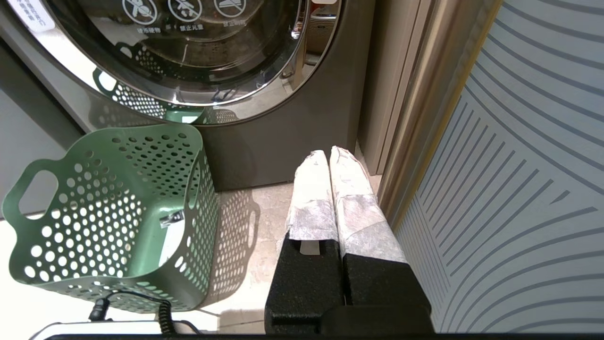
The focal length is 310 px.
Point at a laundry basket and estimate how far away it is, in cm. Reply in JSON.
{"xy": [133, 176], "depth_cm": 81.6}
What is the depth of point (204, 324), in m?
0.71
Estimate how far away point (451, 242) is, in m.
0.34
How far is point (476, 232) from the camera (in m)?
0.29
